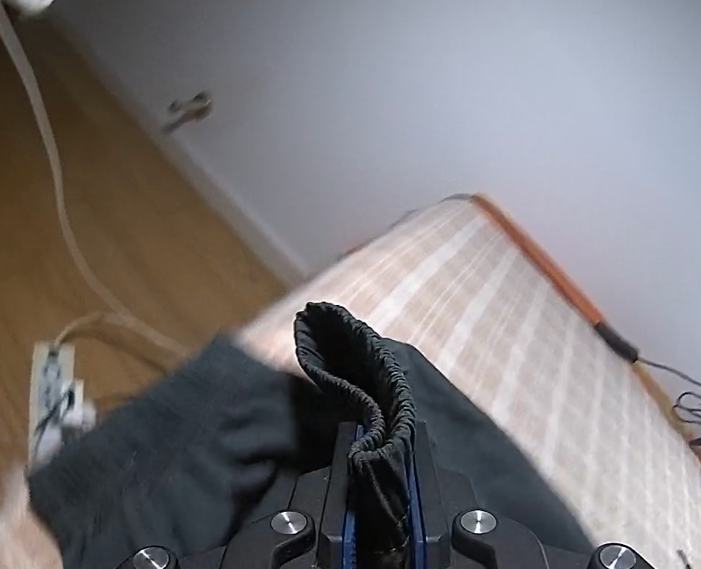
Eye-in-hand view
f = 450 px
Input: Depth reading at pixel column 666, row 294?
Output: approx. 18.1 inches
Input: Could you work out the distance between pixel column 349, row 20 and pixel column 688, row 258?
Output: approx. 21.6 inches
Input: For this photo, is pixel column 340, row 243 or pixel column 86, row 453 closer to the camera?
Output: pixel column 86, row 453
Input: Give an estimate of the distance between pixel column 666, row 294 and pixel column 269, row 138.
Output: approx. 24.6 inches
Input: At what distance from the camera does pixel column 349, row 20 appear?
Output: approx. 22.1 inches
